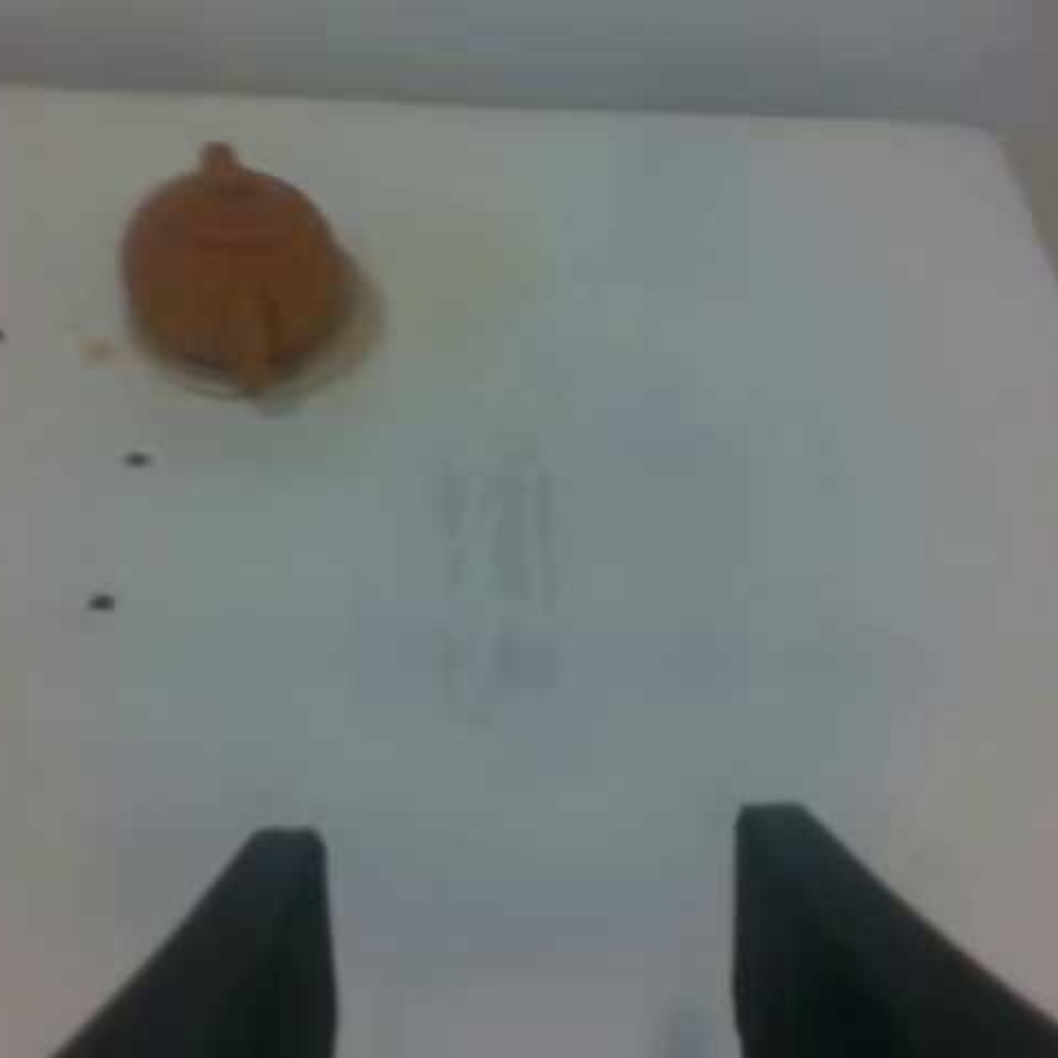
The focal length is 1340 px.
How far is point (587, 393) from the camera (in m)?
0.56
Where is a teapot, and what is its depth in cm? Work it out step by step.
Location: (230, 263)
Endpoints: (152, 193), (309, 351)
Size in the image = √((309 - 152)² + (351 - 193)²) = 223 px
True size ≈ 9.0 cm
Depth = focal length · true size / size in the image = 1340 · 9.0 / 223 = 54.1 cm
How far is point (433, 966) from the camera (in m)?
0.39
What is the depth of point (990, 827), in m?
0.42
